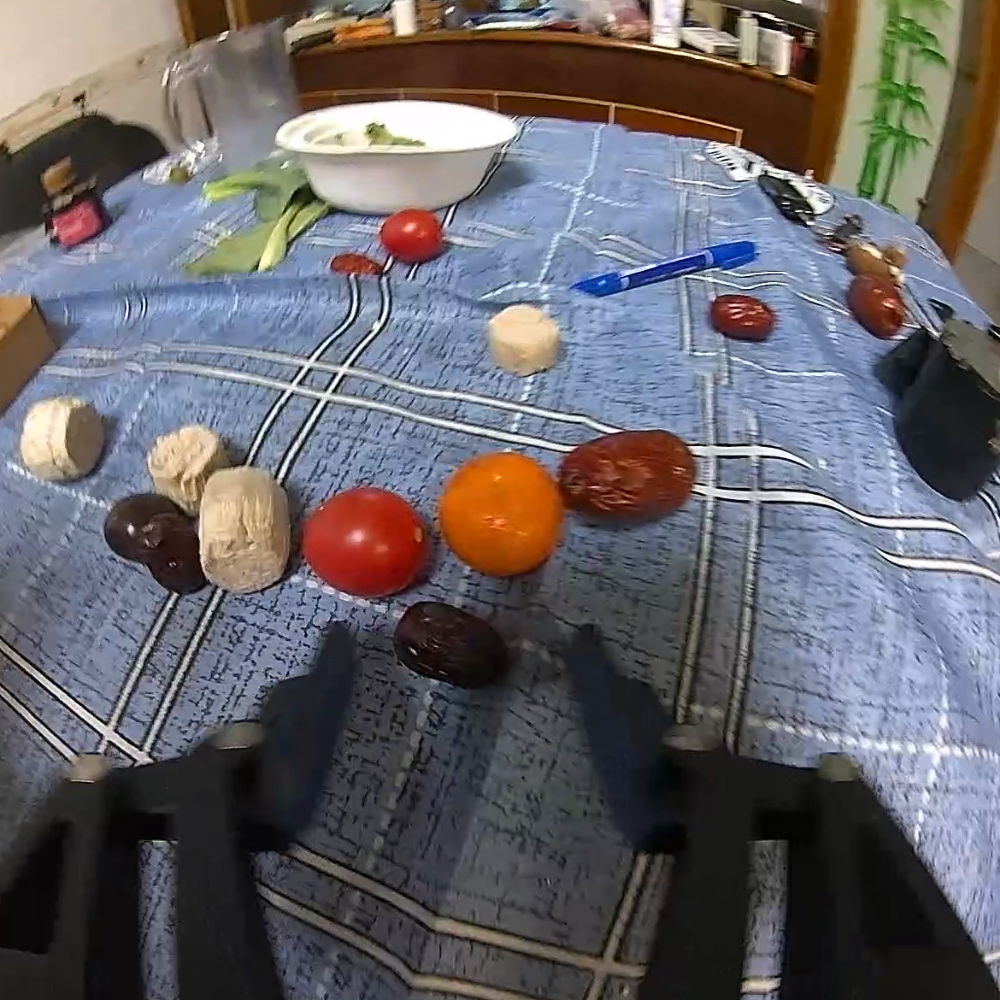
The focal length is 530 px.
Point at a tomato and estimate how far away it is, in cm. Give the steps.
Location: (367, 541)
Edges: (301, 542), (431, 542)
Size in pixels = 431 − 301 = 130 px
True size ≈ 3.4 cm
Depth = focal length × true size ÷ size in pixels = 530 × 3.4 ÷ 130 = 13.9 cm
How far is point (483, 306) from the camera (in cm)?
21.3
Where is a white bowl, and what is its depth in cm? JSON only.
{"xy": [399, 156], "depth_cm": 23.5}
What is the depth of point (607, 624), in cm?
13.5
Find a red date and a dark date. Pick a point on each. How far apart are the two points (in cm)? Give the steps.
Red date: at (627, 474), depth ≈ 13.3 cm
Dark date: at (452, 645), depth ≈ 12.0 cm
Gap across the image ≈ 6.1 cm
Depth gap = 13.3 − 12.0 = 1.3 cm
Distance = √(gap across the image² + depth gap²) = √(6.1² + 1.3²) = 6.2 cm
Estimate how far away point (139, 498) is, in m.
0.151
